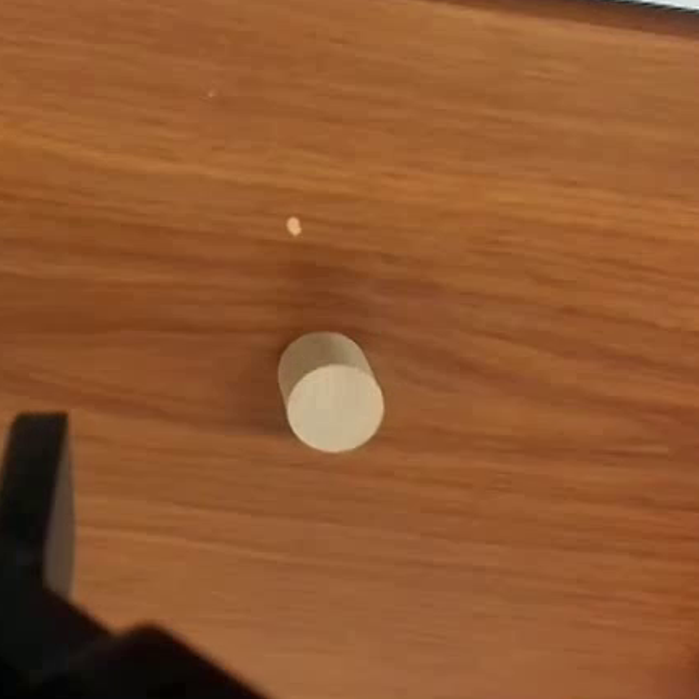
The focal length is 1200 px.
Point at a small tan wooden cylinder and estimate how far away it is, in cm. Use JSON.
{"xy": [336, 401], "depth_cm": 35.9}
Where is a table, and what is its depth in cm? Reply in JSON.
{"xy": [70, 137], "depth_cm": 37.4}
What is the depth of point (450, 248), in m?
0.386
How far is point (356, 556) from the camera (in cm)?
41.8
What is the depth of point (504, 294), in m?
0.391
